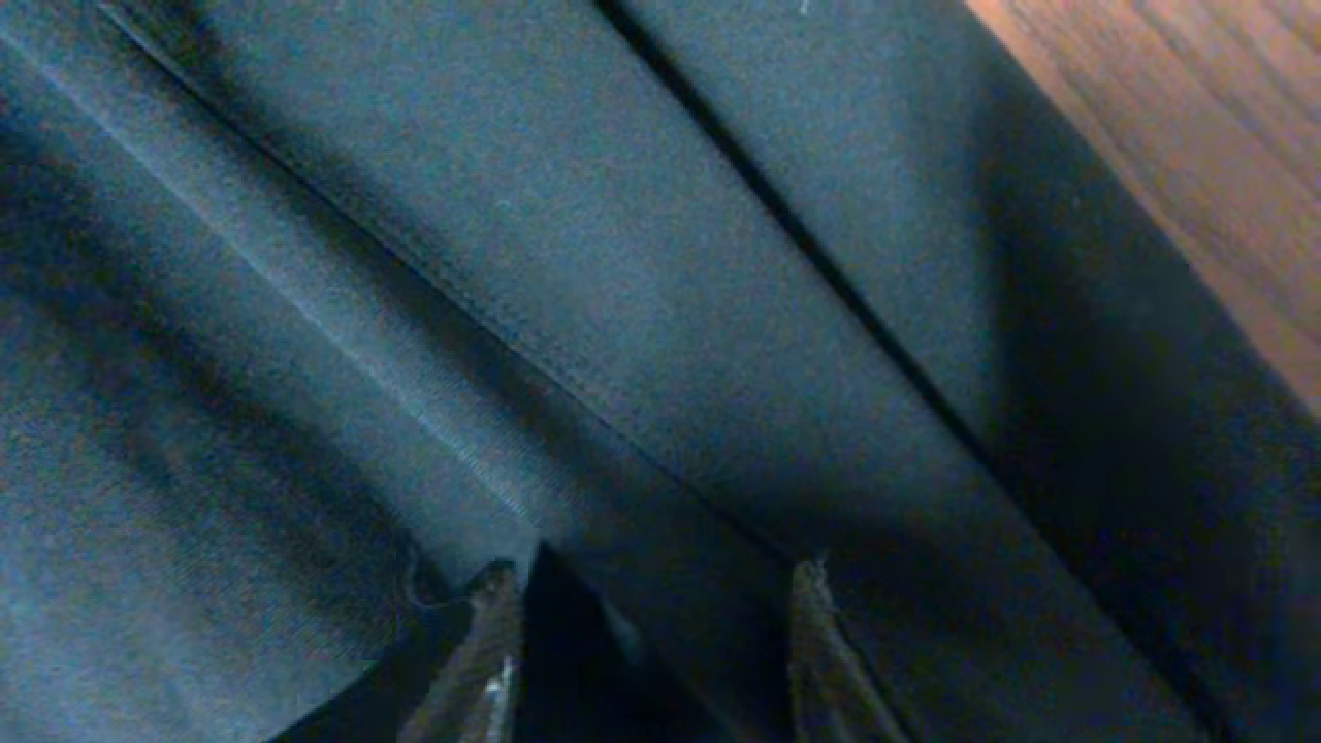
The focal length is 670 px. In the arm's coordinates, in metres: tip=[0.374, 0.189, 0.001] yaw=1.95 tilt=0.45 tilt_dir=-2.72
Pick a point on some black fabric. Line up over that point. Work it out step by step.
Black fabric: pixel (415, 203)
Going straight down, the gripper lands at: (653, 607)
Offset right in the image ≈ -0.037 m
Offset up in the image ≈ 0.060 m
Image right, in the arm's axes = (cos(yaw), sin(yaw)) = (cos(1.95), sin(1.95)) = (-0.370, 0.929)
Image up, in the arm's axes = (-sin(yaw), cos(yaw)) = (-0.929, -0.370)
Move = offset right × image right + offset up × image up = -0.037 × (-0.370, 0.929) + 0.060 × (-0.929, -0.370) = (-0.042, -0.057) m
New position = tip + move = (0.374, 0.189) + (-0.042, -0.057) = (0.332, 0.132) m
Length of the move = √((-0.042)² + (-0.057)²) = 0.071 m
Already lined up (within 0.02 m)? 0.071 ≥ 0.02, so no
